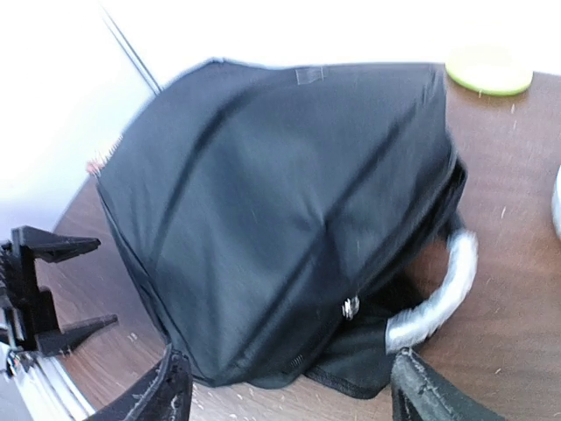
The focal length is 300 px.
Input: If the gripper sweeps from the far right of the camera view to the far left, does it pass the pale grey handle after or before passing its current position?
[a] before
[b] after
Output: [a] before
Input: If the gripper needs to retreat from the pale grey handle, does it go right or left from the camera's viewpoint?
[a] right
[b] left
Output: [b] left
